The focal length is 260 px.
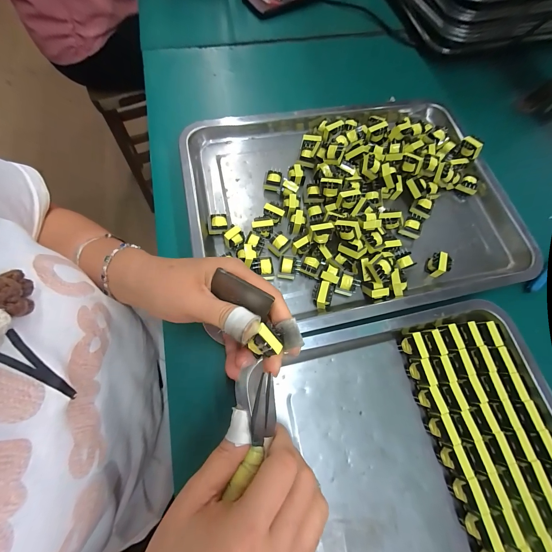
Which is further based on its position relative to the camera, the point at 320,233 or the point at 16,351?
the point at 320,233

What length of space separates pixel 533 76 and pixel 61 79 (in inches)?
98.93

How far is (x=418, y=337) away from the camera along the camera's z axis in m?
0.247

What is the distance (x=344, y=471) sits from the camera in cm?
22.9

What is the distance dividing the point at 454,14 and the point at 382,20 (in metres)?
0.153

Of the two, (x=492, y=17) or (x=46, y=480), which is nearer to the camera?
(x=46, y=480)

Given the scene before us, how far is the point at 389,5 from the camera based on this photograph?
0.455 meters

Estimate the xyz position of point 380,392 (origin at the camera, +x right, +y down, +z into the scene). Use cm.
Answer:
(10.4, 11.5, 25.4)

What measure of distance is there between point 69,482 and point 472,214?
0.474m

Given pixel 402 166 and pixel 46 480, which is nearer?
pixel 46 480

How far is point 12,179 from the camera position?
25.1 cm

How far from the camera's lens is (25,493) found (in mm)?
147

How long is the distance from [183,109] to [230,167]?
0.134 meters

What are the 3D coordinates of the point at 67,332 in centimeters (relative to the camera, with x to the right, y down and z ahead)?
(-15.1, 4.1, 19.0)

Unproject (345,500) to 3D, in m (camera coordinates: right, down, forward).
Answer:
(0.060, 0.192, 0.222)

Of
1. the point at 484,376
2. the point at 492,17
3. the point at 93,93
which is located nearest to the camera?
the point at 484,376

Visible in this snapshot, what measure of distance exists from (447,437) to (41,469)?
299 mm

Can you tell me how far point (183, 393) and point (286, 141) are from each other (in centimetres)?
33.7

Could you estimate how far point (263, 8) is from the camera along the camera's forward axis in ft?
1.509

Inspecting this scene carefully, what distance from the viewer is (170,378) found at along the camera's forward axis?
0.843 ft

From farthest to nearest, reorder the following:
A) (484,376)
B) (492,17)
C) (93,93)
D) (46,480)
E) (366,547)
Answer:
1. (93,93)
2. (492,17)
3. (484,376)
4. (366,547)
5. (46,480)

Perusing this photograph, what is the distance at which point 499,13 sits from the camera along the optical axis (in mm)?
357

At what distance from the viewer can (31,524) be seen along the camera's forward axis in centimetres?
14.5
